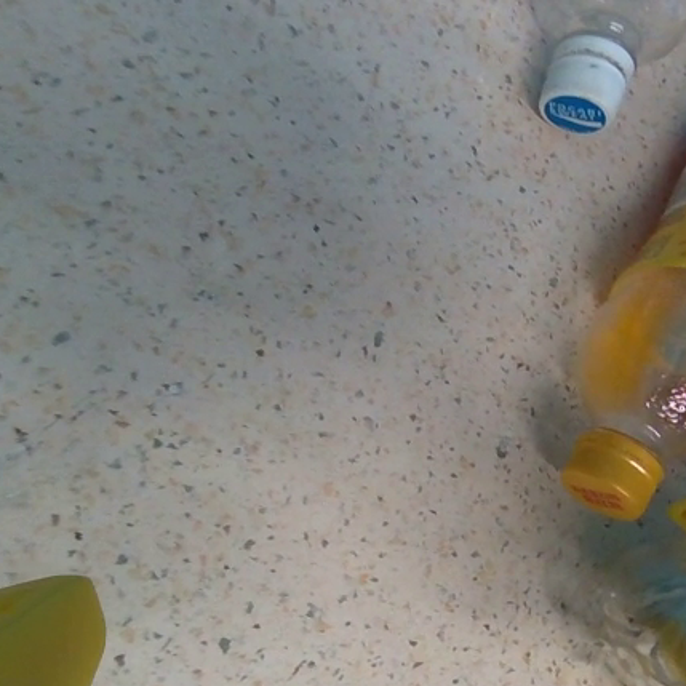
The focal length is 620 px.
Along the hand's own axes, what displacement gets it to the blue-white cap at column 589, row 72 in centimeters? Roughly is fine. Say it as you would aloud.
six centimetres right; seven centimetres up; nineteen centimetres forward

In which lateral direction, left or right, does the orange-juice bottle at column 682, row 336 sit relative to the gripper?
right

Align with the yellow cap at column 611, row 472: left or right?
right

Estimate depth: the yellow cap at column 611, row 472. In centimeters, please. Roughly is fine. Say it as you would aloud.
twenty centimetres

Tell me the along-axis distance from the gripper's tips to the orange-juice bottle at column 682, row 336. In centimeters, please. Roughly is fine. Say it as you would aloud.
thirteen centimetres

